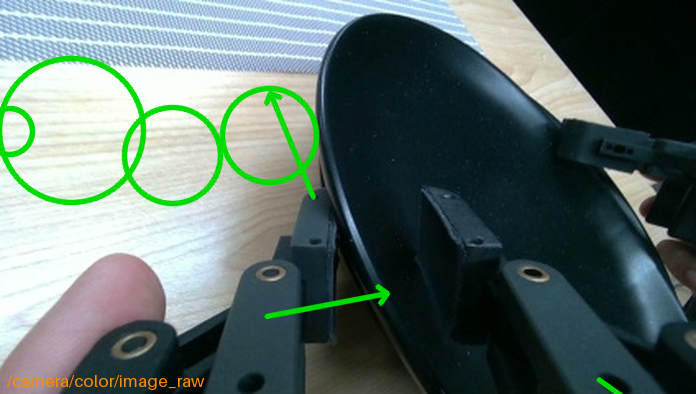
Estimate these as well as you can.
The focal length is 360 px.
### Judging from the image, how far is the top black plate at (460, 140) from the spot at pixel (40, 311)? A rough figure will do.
188 mm

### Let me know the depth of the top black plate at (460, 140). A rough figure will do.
195 mm

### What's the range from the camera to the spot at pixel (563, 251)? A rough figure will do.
193 mm

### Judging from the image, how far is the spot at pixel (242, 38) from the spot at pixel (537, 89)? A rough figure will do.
308 mm

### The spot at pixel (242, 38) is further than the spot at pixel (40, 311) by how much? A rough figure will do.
95 mm

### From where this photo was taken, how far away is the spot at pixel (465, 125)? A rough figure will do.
200 mm

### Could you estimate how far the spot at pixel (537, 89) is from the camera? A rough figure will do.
368 mm

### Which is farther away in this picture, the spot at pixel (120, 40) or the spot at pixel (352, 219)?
the spot at pixel (120, 40)

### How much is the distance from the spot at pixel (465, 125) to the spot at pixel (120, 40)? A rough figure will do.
176 mm

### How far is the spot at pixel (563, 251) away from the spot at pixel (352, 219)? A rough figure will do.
160 mm

